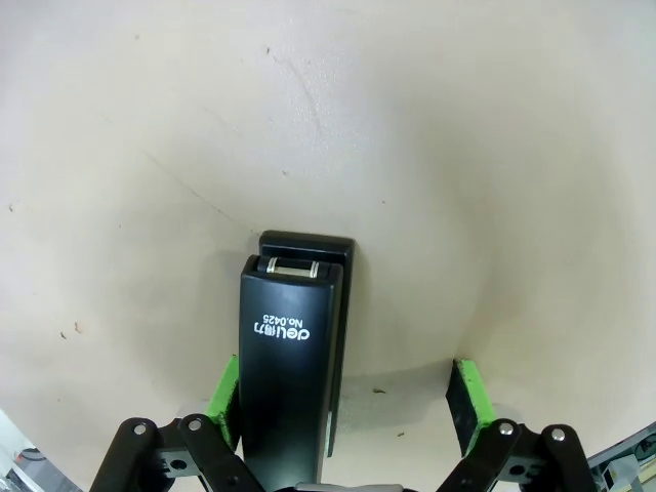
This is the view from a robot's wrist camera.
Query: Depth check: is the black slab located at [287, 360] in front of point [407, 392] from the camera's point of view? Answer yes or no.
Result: Yes.
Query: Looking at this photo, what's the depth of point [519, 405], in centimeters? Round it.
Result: 15cm.
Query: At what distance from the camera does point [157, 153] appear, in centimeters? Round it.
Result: 13cm.
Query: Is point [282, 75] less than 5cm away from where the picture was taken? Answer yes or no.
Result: No.
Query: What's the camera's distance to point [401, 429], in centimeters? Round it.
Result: 17cm.
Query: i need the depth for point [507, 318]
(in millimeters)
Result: 134mm.
